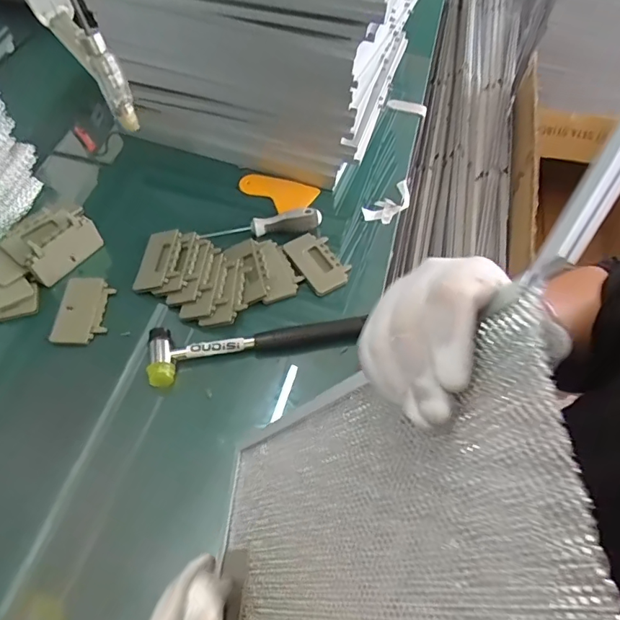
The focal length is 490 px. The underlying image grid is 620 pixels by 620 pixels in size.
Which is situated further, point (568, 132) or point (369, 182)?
point (568, 132)

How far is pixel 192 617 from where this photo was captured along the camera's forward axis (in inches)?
11.18

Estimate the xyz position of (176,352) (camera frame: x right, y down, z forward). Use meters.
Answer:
(-0.139, 0.045, 0.515)

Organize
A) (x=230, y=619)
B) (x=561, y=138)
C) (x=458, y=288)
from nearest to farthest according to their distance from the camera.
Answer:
(x=458, y=288) < (x=230, y=619) < (x=561, y=138)

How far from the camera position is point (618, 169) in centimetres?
20.8

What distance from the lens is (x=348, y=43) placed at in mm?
484

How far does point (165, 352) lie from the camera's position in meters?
0.512

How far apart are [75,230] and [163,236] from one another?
0.098 m

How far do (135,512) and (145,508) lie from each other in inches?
0.84

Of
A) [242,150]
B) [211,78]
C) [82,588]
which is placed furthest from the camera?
[82,588]

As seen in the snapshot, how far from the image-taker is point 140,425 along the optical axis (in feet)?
3.435

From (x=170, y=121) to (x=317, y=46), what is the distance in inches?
10.66

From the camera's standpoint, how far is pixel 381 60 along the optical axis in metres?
0.617

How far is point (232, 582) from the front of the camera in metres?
0.384

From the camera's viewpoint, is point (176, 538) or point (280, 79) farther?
point (176, 538)

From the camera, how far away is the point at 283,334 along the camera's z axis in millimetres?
526

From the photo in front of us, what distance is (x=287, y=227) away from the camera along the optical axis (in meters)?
0.616

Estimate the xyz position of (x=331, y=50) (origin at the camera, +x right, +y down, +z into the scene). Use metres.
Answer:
(0.022, -0.259, 0.489)

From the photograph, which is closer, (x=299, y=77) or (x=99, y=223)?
(x=299, y=77)

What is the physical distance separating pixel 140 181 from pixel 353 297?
1.526 ft

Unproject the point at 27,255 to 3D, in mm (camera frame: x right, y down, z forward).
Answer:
(-316, -61, 548)

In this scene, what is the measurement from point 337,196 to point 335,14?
0.245 metres

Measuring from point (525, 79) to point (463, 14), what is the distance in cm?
42.9
